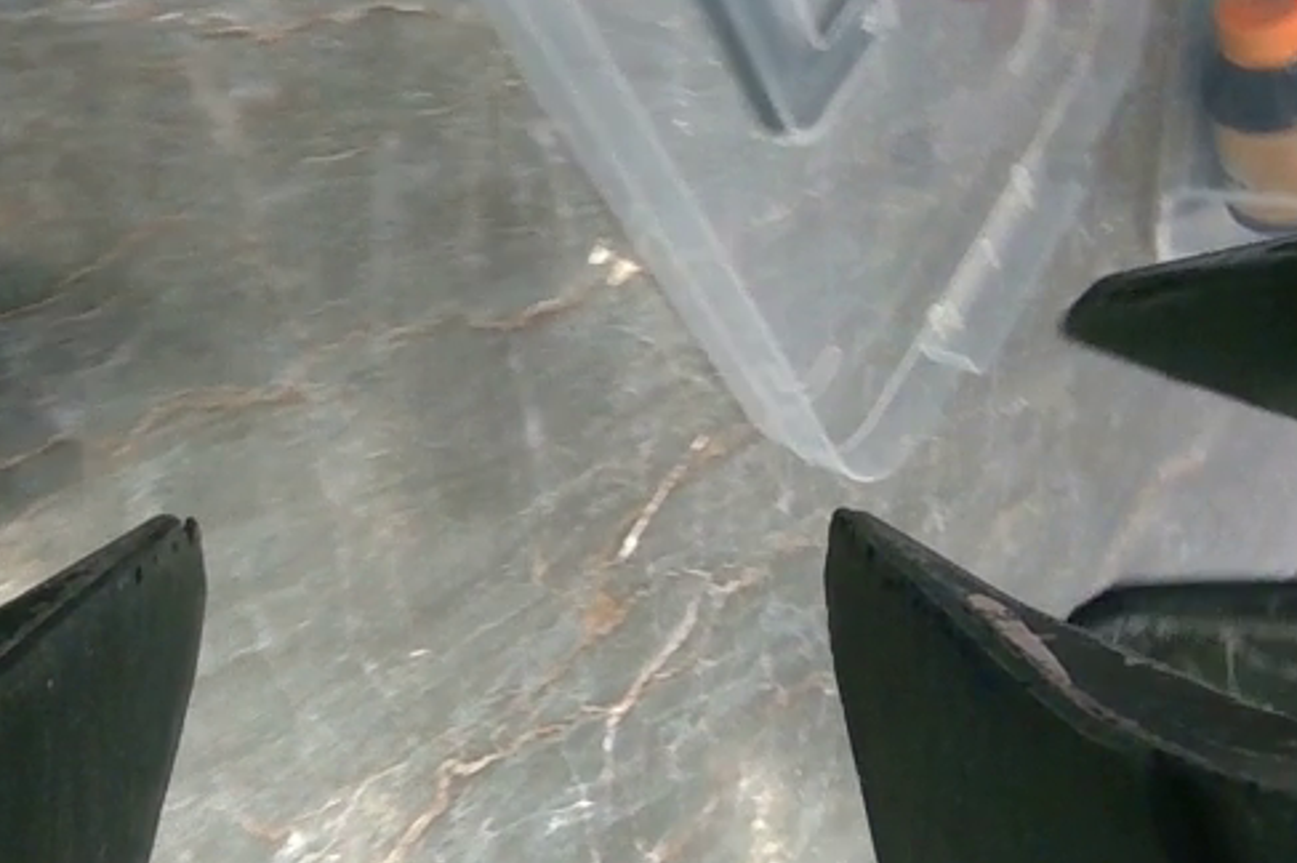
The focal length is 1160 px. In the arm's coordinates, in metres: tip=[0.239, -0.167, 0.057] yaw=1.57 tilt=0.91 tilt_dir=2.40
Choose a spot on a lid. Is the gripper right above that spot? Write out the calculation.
Lid: pixel (1271, 19)
Where the gripper would land: (306, 453)
Offset right in the image ≈ 0.344 m
Offset up in the image ≈ 0.078 m
Image right, in the arm's axes = (cos(yaw), sin(yaw)) = (cos(1.57), sin(1.57)) = (0.001, 1.000)
Image up, in the arm's axes = (-sin(yaw), cos(yaw)) = (-1.000, 0.001)
Move = offset right × image right + offset up × image up = 0.344 × (0.001, 1.000) + 0.078 × (-1.000, 0.001) = (-0.078, 0.344) m
Goal = tip + move = (0.239, -0.167) + (-0.078, 0.344) = (0.161, 0.177) m
Length of the move = √((-0.078)² + 0.344²) = 0.353 m
Lined up (within 0.02 m)? 0.353 ≥ 0.02, so no
